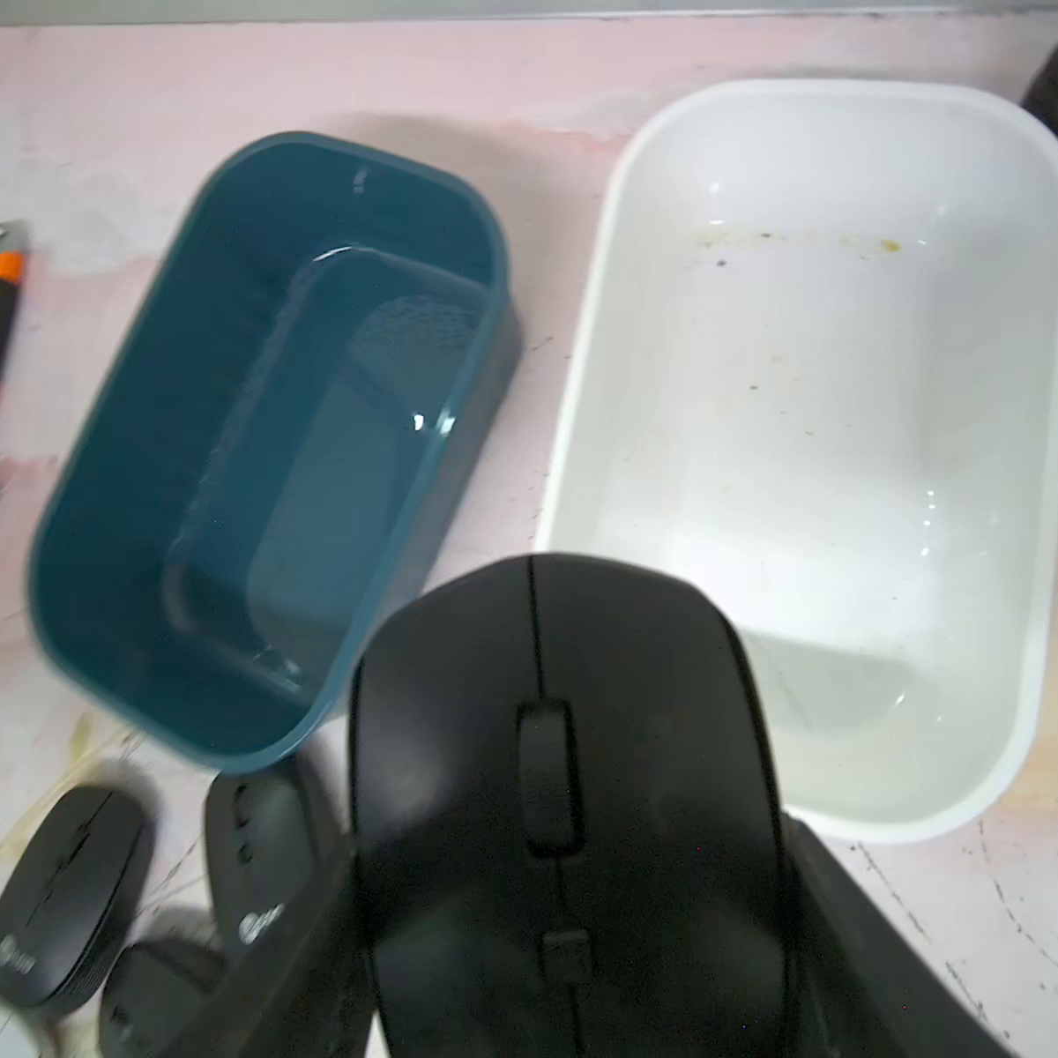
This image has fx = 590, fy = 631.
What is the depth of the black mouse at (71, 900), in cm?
27.4
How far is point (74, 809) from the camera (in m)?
0.288
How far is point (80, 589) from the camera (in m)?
0.270
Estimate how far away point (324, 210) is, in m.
0.301
